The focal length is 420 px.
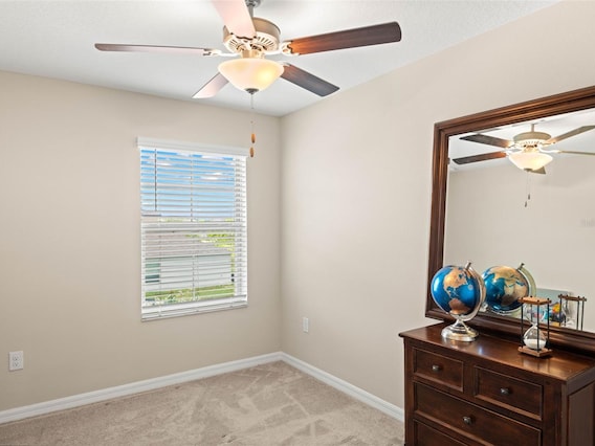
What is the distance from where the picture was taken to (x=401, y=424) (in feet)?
9.46

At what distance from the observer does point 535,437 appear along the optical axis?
1776mm

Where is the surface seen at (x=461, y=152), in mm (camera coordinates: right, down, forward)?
(990, -428, 2555)

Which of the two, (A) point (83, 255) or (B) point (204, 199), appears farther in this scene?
(B) point (204, 199)

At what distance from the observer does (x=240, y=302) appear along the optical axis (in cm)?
397

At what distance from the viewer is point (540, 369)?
1774 millimetres

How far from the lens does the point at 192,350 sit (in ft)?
12.0

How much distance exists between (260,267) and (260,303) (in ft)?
1.15

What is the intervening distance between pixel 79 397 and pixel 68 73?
2403 mm

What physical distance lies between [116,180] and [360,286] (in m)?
2.12

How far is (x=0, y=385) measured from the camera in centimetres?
284

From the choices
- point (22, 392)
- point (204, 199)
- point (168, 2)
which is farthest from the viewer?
point (204, 199)

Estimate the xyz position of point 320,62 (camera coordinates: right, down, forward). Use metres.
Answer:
(0.15, -1.07, 2.79)

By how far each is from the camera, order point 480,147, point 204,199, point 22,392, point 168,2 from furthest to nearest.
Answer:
1. point 204,199
2. point 22,392
3. point 480,147
4. point 168,2

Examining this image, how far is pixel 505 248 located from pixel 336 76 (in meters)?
1.66

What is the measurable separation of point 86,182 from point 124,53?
3.55ft

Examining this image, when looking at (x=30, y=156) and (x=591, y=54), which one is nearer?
(x=591, y=54)

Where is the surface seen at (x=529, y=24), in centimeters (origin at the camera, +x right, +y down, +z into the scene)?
(121, -104, 222)

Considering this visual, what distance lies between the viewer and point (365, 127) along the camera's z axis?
3.23m

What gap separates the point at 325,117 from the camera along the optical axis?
3614mm

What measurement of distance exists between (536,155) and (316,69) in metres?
1.50

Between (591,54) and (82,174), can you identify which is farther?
(82,174)

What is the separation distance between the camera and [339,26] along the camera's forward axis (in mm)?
2266
